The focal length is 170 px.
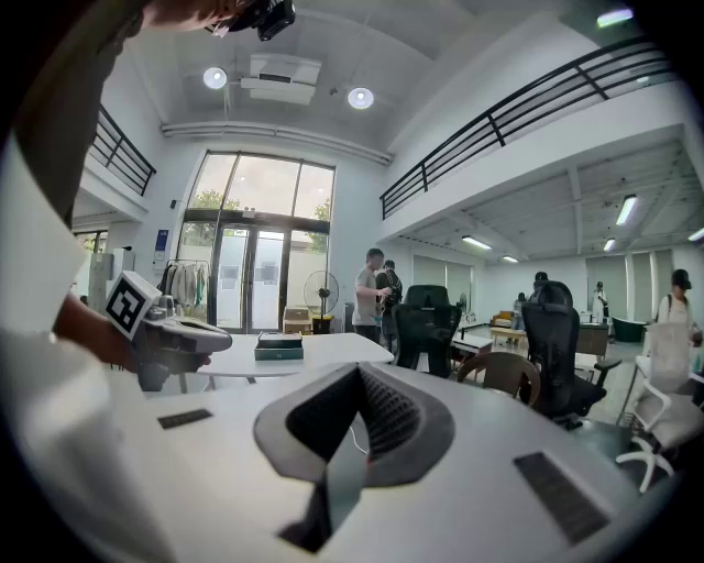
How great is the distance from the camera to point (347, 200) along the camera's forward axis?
4.148 meters

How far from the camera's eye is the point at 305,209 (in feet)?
13.035

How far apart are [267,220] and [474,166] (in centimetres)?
417.9

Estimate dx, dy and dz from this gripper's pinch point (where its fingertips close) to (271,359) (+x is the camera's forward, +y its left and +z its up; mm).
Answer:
(602, 414, -337)

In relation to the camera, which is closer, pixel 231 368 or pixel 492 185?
pixel 231 368

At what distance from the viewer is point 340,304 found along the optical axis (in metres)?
3.899

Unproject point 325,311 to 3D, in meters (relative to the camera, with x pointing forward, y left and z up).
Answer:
(3.176, 0.639, -0.643)

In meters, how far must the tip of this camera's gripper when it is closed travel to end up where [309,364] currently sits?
0.737

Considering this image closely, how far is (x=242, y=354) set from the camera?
71.1 centimetres

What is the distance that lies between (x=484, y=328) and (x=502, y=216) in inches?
202.13

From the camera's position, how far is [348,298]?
13.063 feet

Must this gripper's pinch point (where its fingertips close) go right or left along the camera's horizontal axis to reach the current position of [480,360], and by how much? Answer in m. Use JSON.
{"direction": "right", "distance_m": 0.906}

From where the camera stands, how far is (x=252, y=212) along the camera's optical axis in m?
3.399

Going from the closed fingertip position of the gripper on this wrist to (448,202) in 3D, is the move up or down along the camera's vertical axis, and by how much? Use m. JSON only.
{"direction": "up", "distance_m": 1.245}

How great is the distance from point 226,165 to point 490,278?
385.86 inches

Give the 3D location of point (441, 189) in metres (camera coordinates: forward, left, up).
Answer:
(2.379, -1.382, 1.474)

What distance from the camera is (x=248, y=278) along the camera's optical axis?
3.383m

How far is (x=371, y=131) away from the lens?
3.810 metres

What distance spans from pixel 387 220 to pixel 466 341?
3.155 meters

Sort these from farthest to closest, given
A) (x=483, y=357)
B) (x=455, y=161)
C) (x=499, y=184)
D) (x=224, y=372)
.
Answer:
(x=455, y=161) → (x=499, y=184) → (x=483, y=357) → (x=224, y=372)

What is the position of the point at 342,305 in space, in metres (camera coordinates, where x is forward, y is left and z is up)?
(3.917, 0.360, -0.628)

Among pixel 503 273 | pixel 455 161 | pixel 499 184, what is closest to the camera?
pixel 499 184

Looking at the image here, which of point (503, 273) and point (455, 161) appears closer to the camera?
point (455, 161)

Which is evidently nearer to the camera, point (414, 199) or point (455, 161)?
point (455, 161)

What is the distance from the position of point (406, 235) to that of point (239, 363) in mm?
4631

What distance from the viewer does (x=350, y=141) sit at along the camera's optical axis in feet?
12.398

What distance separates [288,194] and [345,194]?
4.909ft
